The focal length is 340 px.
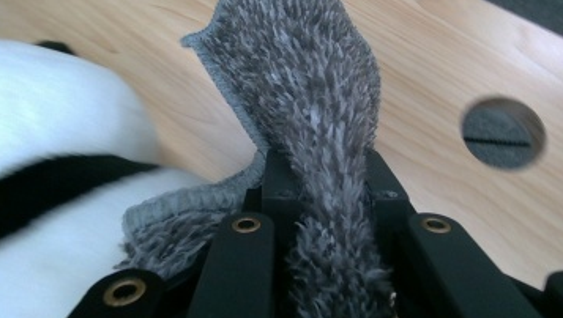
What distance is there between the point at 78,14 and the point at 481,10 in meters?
0.302

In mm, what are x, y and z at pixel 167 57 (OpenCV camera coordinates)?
(-81, -73, 247)

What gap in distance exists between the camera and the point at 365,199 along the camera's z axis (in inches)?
3.16

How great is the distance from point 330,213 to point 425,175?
14.4 cm

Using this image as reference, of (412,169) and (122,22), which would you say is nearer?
(412,169)

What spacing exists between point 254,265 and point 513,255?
0.596ft

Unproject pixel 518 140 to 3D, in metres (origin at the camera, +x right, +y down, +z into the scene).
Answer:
(0.147, -0.011, 0.207)

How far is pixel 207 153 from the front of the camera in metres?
0.219

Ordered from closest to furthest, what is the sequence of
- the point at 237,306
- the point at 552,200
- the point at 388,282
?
the point at 237,306, the point at 388,282, the point at 552,200

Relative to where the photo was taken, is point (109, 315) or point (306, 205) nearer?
point (109, 315)

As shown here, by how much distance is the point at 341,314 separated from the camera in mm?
71

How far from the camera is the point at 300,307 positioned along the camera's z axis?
0.073 meters

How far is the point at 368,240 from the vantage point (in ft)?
0.253

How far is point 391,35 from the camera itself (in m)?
0.233

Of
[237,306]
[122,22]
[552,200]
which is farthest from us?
[122,22]

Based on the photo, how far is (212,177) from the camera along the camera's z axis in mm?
214

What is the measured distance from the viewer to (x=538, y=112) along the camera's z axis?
205 millimetres

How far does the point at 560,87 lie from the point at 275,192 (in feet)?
0.744

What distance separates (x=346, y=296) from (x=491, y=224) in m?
0.156

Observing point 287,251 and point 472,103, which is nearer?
point 287,251

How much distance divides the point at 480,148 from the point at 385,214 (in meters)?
0.162

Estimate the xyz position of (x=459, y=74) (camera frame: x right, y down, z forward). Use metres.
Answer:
(0.117, -0.055, 0.219)

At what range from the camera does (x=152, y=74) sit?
24.3cm
